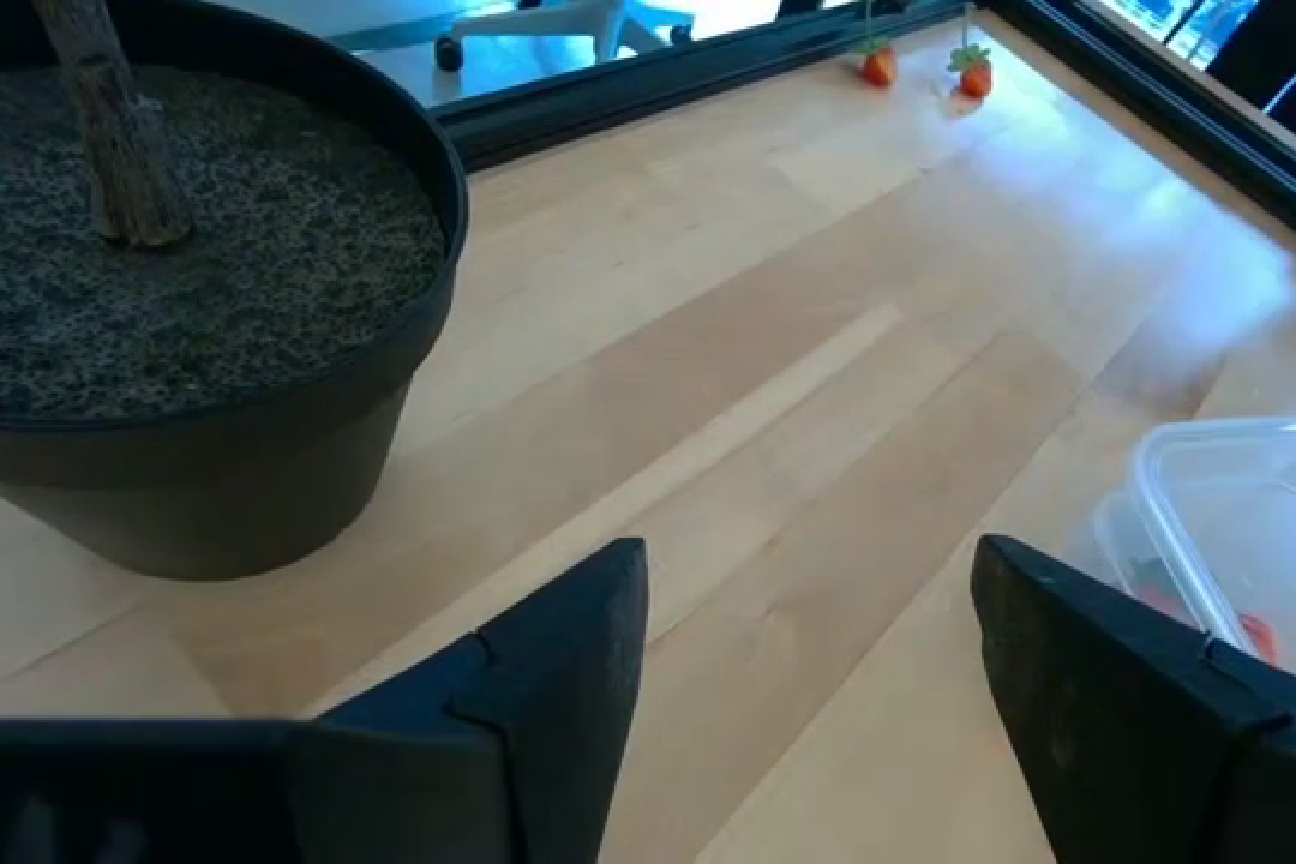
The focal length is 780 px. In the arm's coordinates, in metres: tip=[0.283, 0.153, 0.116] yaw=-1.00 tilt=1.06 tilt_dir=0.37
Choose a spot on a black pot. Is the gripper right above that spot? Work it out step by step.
Black pot: pixel (205, 493)
Going straight down, the gripper lands at: (600, 804)
Error right in the image ≈ -0.097 m
Error up in the image ≈ 0.035 m
Image right, in the arm's axes = (cos(yaw), sin(yaw)) = (cos(-1.00), sin(-1.00)) = (0.540, -0.841)
Image up, in the arm's axes = (-sin(yaw), cos(yaw)) = (0.841, 0.540)
Move = error right × image right + error up × image up = -0.097 × (0.540, -0.841) + 0.035 × (0.841, 0.540) = (-0.023, 0.100) m
Goal = tip + move = (0.283, 0.153) + (-0.023, 0.100) = (0.260, 0.253) m
Length of the move = √((-0.023)² + 0.100²) = 0.103 m
Lined up (within 0.02 m)? 0.103 ≥ 0.02, so no
